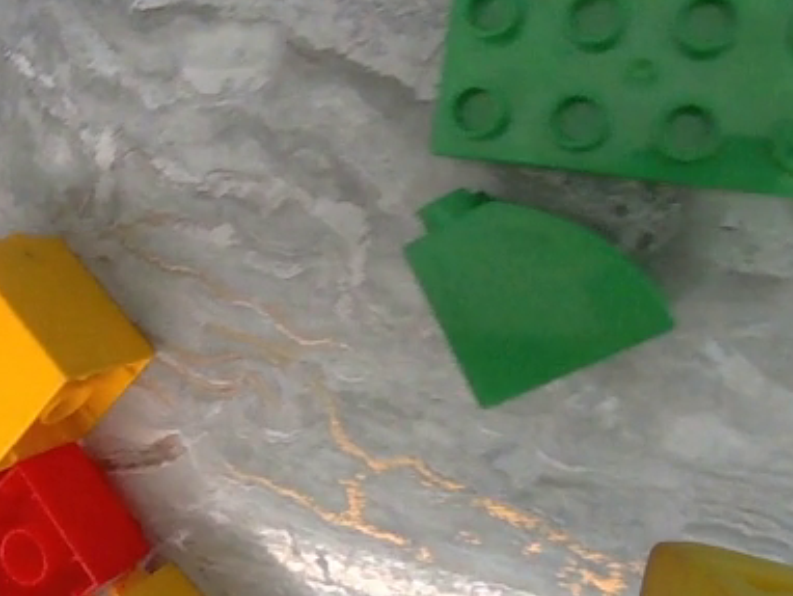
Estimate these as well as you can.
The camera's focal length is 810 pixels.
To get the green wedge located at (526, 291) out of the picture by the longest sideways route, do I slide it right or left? left
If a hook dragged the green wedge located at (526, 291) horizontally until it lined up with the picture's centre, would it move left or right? left
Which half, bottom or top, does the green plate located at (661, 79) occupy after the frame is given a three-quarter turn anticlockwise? bottom
